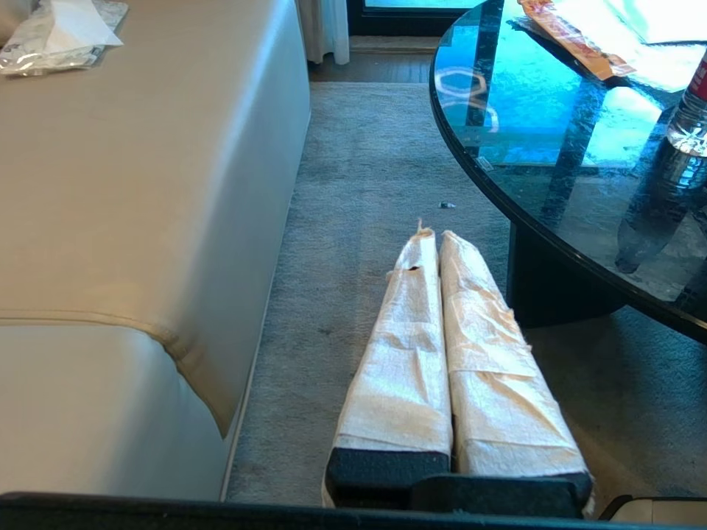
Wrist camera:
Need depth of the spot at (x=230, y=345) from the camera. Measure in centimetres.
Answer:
Around 54.3 cm.
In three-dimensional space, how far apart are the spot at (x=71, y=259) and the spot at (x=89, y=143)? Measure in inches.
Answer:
roughly 6.8 in
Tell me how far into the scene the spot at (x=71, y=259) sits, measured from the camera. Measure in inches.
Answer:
17.7 in.
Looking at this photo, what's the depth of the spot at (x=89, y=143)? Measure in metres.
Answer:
I'd say 0.555 m.
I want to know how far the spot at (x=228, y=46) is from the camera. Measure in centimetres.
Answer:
It's roughly 71.0 cm from the lens.
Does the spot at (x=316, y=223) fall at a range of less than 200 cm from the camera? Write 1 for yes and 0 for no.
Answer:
1
